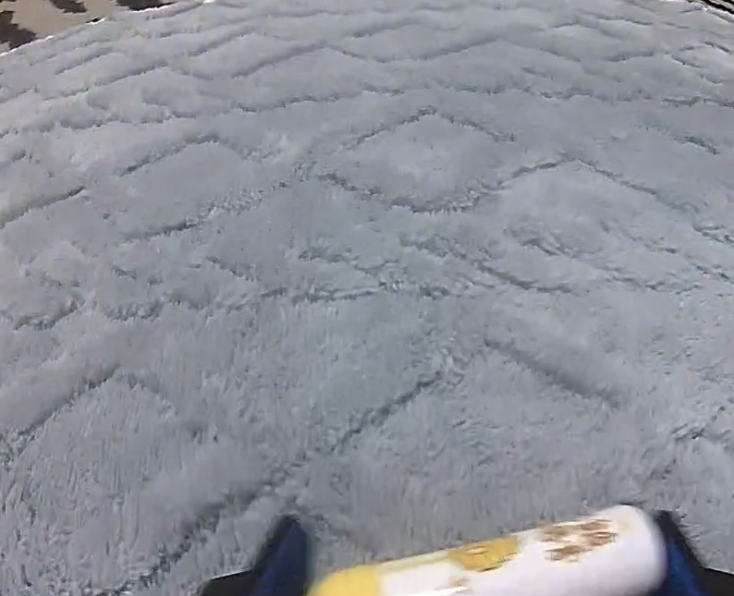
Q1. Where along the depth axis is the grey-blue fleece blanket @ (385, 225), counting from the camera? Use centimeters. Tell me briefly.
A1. 17.9 cm, roughly.

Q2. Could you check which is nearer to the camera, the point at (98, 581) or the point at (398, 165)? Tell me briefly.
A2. The nearer one is the point at (98, 581).

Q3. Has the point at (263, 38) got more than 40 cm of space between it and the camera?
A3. No.

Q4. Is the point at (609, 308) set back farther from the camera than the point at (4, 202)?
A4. No.

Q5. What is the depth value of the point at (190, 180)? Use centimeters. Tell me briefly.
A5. About 20.6 cm from the camera.

